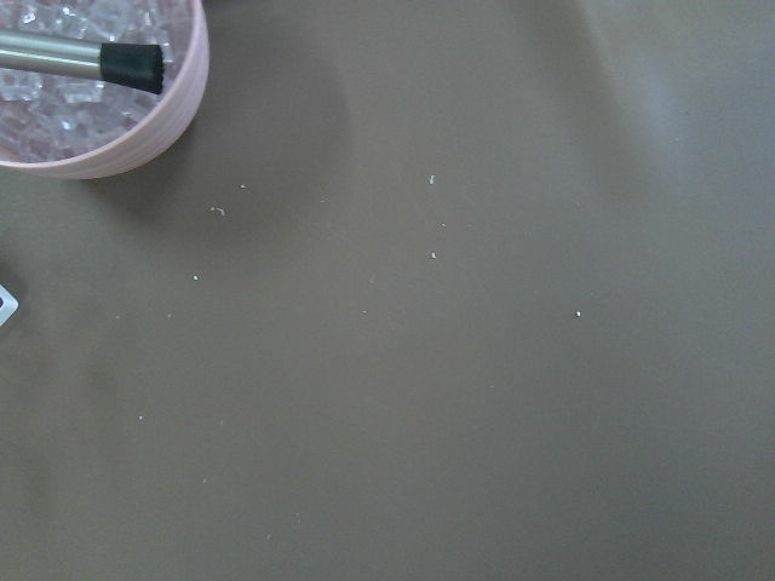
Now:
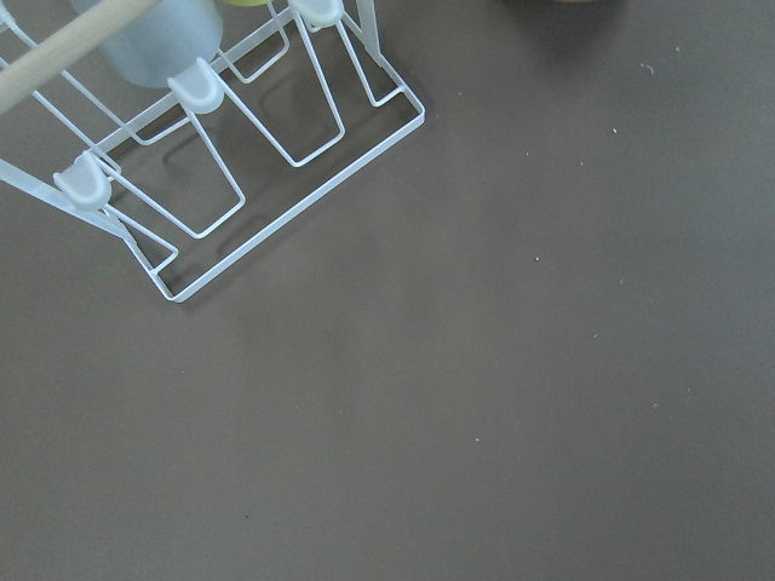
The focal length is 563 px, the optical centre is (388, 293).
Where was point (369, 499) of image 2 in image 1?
out of view
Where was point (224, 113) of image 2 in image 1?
out of view
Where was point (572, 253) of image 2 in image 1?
[170, 406]
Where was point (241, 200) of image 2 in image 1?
out of view
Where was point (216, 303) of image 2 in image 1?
out of view
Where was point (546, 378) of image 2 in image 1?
[161, 534]
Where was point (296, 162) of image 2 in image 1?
out of view
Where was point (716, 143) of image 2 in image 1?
[289, 270]
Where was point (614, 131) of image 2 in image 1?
[195, 278]
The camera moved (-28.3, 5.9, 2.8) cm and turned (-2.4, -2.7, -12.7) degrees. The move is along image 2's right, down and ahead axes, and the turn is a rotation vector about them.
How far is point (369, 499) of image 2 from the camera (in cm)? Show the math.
In image 1: out of view, so can't triangulate
Depth by eye ~ 38.2 cm
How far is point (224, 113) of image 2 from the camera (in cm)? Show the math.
In image 1: out of view, so can't triangulate
Depth by eye ~ 42.3 cm
